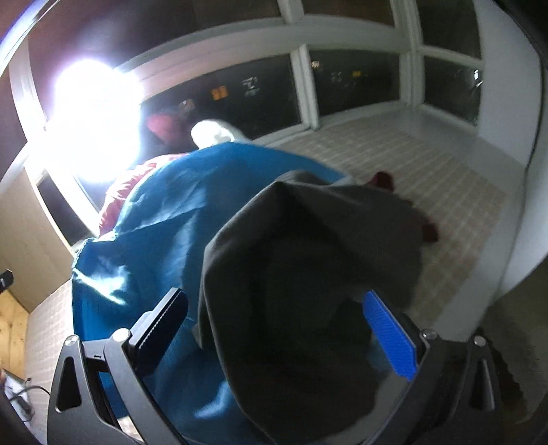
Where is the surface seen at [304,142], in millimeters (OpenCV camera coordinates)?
(106, -285, 655)

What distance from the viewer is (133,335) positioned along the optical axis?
62 millimetres

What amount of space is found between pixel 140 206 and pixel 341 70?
0.841 metres

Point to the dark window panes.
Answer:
(343,82)

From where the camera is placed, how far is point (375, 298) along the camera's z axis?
9.4 cm

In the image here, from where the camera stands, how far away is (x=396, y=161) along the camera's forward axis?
50.6 centimetres

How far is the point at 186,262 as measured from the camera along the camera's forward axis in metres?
0.159

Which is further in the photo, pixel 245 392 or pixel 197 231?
pixel 197 231

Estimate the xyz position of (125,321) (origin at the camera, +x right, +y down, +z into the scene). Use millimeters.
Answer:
(-128, 81, 138)

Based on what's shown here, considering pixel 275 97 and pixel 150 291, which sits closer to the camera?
pixel 150 291

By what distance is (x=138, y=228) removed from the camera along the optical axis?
0.561 ft

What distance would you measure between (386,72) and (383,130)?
40.8 cm

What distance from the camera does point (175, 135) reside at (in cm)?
55.8

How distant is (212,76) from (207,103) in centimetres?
8.9

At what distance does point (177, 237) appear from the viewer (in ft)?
0.571

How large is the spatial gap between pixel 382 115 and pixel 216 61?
0.726m

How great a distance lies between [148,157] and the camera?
1.816ft

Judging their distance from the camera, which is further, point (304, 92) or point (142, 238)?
point (304, 92)
